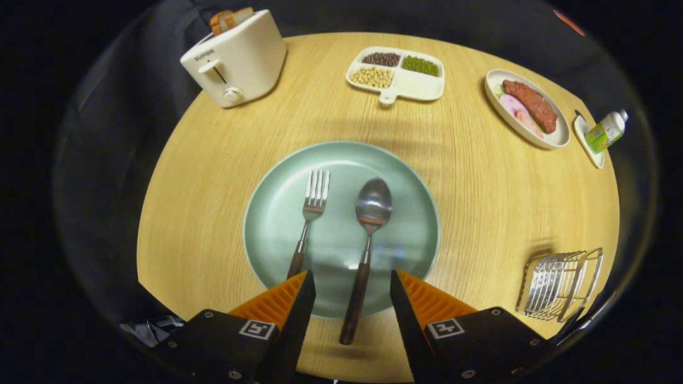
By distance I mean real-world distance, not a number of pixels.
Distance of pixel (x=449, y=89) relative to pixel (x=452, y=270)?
Approx. 32.6 centimeters.
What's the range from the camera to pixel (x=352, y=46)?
Approx. 36.5 centimeters.
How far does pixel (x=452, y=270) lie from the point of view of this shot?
Approx. 19.5 centimeters.
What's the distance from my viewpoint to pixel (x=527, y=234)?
Approx. 18.6 centimeters.
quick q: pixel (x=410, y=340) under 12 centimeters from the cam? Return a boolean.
True
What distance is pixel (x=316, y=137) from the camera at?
Approx. 28.0 centimeters.
